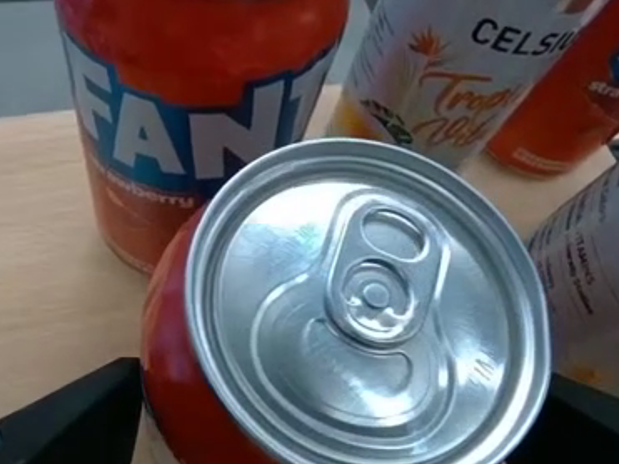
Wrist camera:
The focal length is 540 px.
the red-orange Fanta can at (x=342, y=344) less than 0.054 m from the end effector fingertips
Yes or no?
yes

